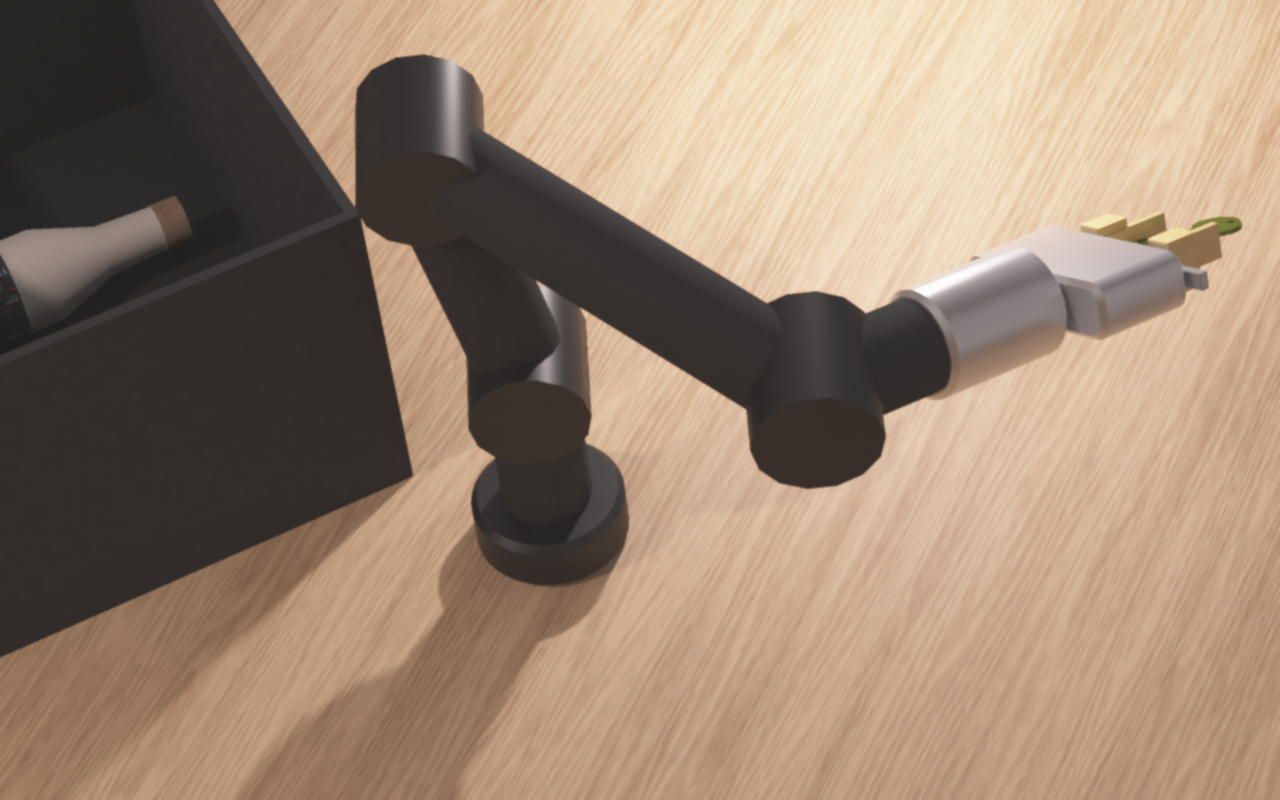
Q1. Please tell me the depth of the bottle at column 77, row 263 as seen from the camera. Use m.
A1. 2.32 metres

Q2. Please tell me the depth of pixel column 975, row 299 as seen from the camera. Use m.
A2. 1.94 metres

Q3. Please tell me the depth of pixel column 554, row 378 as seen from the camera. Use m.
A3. 2.06 metres

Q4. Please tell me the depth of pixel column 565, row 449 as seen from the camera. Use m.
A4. 2.10 metres

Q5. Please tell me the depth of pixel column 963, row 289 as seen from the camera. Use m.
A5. 1.95 metres

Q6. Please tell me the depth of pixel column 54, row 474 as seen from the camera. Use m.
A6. 2.10 metres

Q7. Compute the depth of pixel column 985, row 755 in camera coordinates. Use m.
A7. 2.07 metres

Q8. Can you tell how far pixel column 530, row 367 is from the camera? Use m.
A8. 2.06 metres

